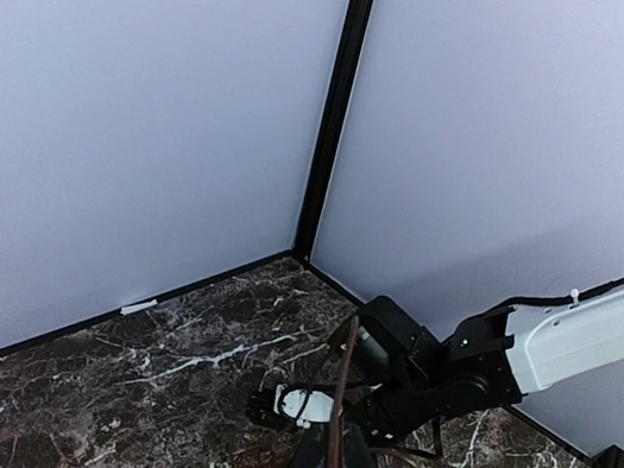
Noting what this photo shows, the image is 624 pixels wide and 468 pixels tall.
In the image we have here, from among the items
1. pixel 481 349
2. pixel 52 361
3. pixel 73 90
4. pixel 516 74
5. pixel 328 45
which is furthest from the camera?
pixel 328 45

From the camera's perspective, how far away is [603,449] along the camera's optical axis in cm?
49.9

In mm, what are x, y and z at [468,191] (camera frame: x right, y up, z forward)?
(243, 65, 600)

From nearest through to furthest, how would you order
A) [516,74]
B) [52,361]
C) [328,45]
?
1. [52,361]
2. [516,74]
3. [328,45]

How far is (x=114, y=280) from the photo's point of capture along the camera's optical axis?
574 mm

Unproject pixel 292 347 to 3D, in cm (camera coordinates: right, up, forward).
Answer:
(-2.9, -17.1, 59.9)

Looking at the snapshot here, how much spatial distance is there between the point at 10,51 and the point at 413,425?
55.4cm

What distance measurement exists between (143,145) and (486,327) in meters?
0.47

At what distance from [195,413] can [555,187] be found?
56.7 cm

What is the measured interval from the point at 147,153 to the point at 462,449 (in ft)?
1.93

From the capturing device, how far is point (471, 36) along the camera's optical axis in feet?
1.74

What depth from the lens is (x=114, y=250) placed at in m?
0.55

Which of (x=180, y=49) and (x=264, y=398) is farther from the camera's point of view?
(x=180, y=49)

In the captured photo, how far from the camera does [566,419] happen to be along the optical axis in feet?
1.79

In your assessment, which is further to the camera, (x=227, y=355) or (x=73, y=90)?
(x=227, y=355)

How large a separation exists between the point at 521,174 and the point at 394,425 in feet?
1.30

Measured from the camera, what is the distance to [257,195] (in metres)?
0.72

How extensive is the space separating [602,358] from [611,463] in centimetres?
43.6

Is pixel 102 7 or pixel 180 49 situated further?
pixel 180 49

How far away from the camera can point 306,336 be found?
626mm

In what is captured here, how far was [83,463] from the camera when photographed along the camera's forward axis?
0.36 metres

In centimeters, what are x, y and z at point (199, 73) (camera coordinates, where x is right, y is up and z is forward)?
(-15.7, 22.0, 51.8)

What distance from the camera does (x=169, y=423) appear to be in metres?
0.44
